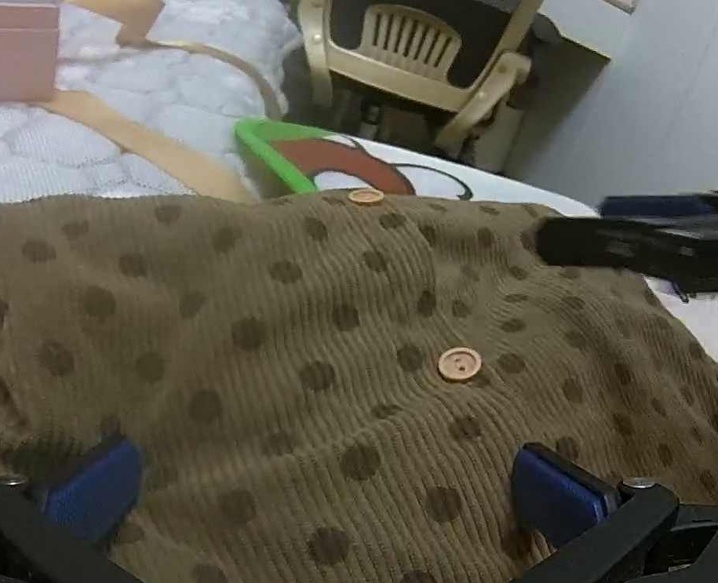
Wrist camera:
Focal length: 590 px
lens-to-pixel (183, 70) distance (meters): 0.463
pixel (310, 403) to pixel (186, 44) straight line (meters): 0.463
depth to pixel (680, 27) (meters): 1.227
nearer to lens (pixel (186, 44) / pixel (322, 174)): pixel (322, 174)
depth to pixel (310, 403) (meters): 0.158
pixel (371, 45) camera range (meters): 1.091
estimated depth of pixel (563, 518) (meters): 0.109
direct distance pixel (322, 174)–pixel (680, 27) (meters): 1.362
